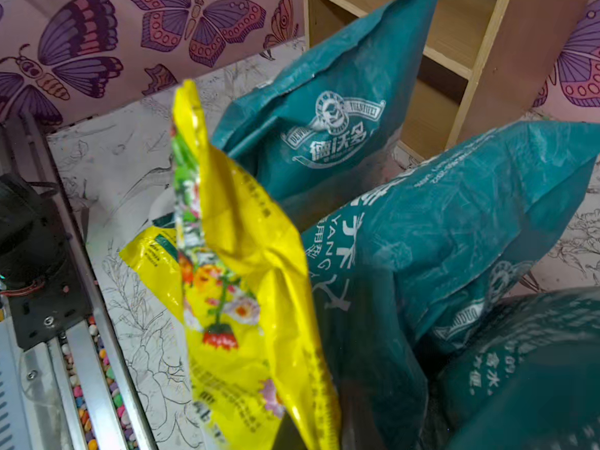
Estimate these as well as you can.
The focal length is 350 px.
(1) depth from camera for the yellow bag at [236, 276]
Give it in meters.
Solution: It's roughly 0.083 m from the lens.
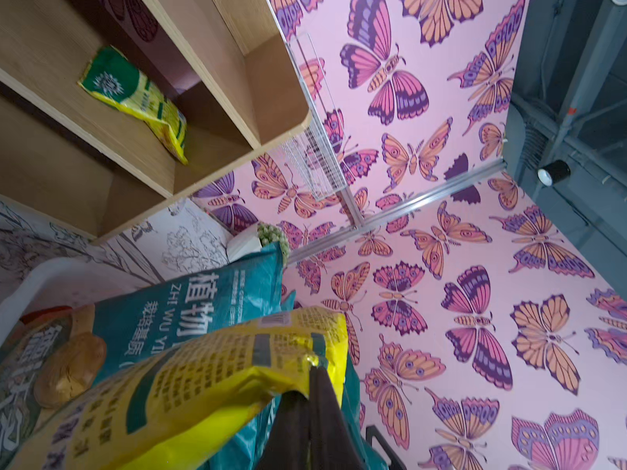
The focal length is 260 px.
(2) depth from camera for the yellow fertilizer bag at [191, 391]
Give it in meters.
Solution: It's roughly 0.079 m from the lens.
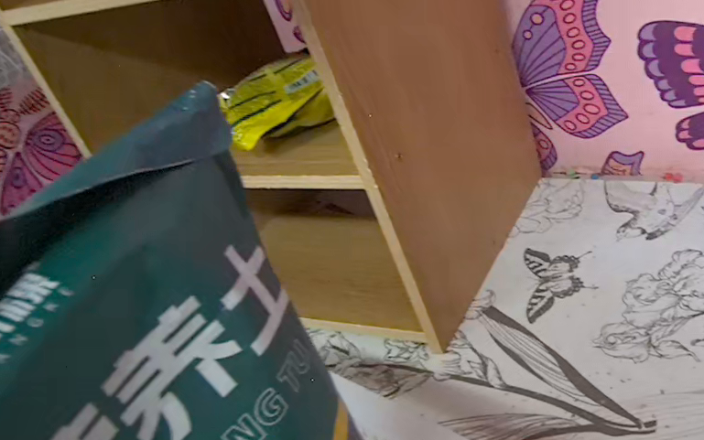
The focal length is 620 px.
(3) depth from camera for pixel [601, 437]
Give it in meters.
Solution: It's roughly 0.413 m from the lens.
